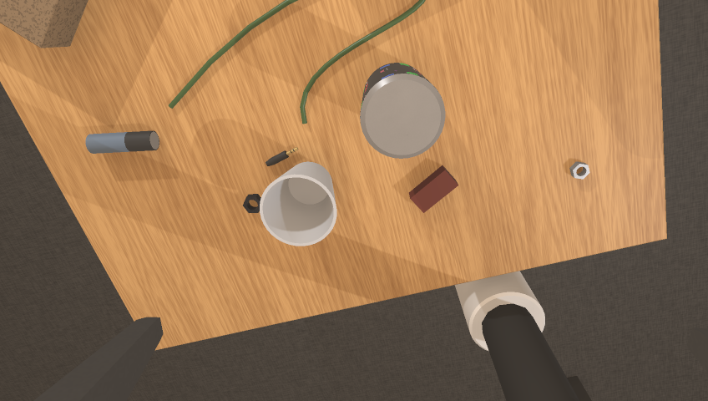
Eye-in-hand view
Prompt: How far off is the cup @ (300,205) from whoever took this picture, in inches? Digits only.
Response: 19.1

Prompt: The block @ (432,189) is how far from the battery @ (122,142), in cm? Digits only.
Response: 33.1

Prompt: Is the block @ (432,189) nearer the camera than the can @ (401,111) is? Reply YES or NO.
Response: NO.

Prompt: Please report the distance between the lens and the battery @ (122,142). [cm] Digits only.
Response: 45.7

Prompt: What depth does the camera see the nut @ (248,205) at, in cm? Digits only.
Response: 49.3

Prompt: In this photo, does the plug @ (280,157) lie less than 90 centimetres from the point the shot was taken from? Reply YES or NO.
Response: YES.

